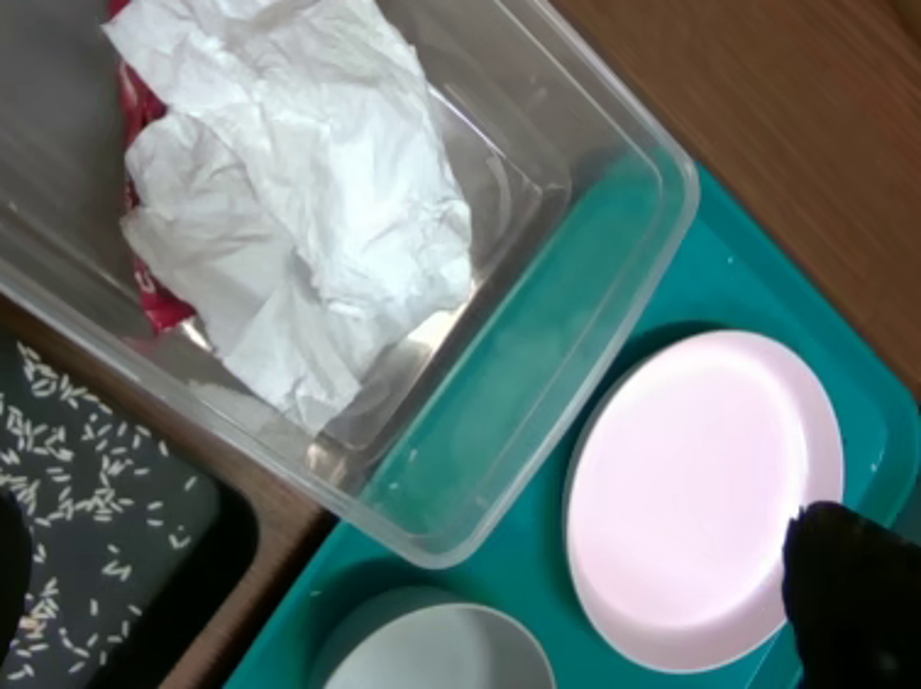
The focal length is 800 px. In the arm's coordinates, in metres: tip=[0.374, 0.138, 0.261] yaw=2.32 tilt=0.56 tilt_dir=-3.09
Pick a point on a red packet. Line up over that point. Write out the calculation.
Red packet: at (167, 311)
Going straight down, the gripper lands at: (192, 318)
Error right in the picture ~ -0.009 m
Error up in the picture ~ 0.003 m
Picture right, in the arm's axes = (cos(yaw), sin(yaw)) = (cos(2.32), sin(2.32)) = (-0.681, 0.732)
Picture up, in the arm's axes = (-sin(yaw), cos(yaw)) = (-0.732, -0.681)
Move = error right * picture right + error up * picture up = -0.009 * (-0.681, 0.732) + 0.003 * (-0.732, -0.681) = (0.004, -0.009) m
New position = tip + move = (0.374, 0.138) + (0.004, -0.009) = (0.378, 0.129) m
Distance to move = sqrt(0.004**2 + (-0.009)**2) = 0.010 m
Lined up before moving (within 0.02 m)? 0.010 < 0.02, so yes
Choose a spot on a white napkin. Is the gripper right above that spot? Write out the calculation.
White napkin: at (296, 226)
Going straight down, the gripper lands at: (192, 318)
Error right in the picture ~ 0.038 m
Error up in the picture ~ 0.035 m
Picture right, in the arm's axes = (cos(yaw), sin(yaw)) = (cos(2.32), sin(2.32)) = (-0.681, 0.732)
Picture up, in the arm's axes = (-sin(yaw), cos(yaw)) = (-0.732, -0.681)
Move = error right * picture right + error up * picture up = 0.038 * (-0.681, 0.732) + 0.035 * (-0.732, -0.681) = (-0.051, 0.004) m
New position = tip + move = (0.374, 0.138) + (-0.051, 0.004) = (0.323, 0.142) m
Distance to move = sqrt((-0.051)**2 + 0.004**2) = 0.051 m
Lined up (within 0.02 m)? 0.051 >= 0.02, so no
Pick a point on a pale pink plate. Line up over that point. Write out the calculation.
Pale pink plate: at (709, 453)
Going straight down, the gripper lands at: (192, 318)
Error right in the picture ~ 0.286 m
Error up in the picture ~ -0.092 m
Picture right, in the arm's axes = (cos(yaw), sin(yaw)) = (cos(2.32), sin(2.32)) = (-0.681, 0.732)
Picture up, in the arm's axes = (-sin(yaw), cos(yaw)) = (-0.732, -0.681)
Move = error right * picture right + error up * picture up = 0.286 * (-0.681, 0.732) + (-0.092) * (-0.732, -0.681) = (-0.127, 0.272) m
New position = tip + move = (0.374, 0.138) + (-0.127, 0.272) = (0.247, 0.410) m
Distance to move = sqrt((-0.127)**2 + 0.272**2) = 0.300 m
Lined up before moving (within 0.02 m)? 0.300 >= 0.02, so no
